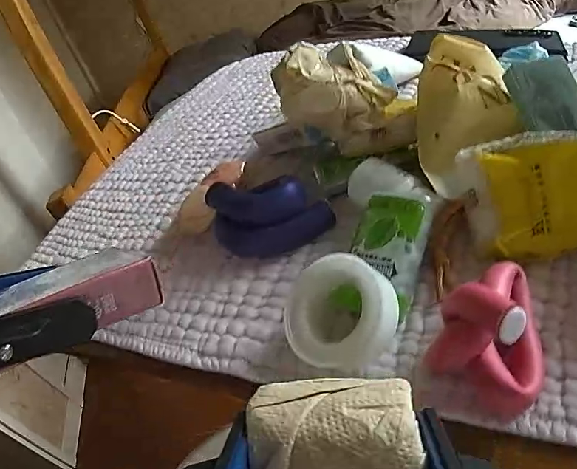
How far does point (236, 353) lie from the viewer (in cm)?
23.0

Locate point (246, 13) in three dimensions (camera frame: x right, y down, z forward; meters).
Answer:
(-0.252, -1.213, 2.279)

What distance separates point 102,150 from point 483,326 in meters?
1.274

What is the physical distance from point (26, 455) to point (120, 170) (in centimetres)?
118.6

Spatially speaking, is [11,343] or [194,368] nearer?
[11,343]

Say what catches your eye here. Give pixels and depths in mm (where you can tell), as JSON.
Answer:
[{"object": "green-and-white packet", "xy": [389, 236], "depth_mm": 213}, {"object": "white tape roll", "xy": [342, 310], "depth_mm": 224}, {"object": "pink ring toy", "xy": [489, 332]}]

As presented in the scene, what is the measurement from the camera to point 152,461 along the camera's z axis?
1.165 metres

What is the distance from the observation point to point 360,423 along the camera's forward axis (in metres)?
0.096

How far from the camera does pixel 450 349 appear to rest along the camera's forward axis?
0.169 metres

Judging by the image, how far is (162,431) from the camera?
4.030ft

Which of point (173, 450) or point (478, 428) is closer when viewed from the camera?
point (478, 428)

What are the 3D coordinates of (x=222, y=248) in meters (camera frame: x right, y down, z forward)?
(-0.044, 0.009, 0.299)

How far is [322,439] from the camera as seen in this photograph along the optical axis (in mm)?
96

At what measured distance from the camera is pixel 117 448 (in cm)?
123.8

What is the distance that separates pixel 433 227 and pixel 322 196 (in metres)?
0.094

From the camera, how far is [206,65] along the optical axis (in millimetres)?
1749

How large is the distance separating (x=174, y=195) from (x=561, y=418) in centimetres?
32.6

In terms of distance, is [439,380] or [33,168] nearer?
[439,380]
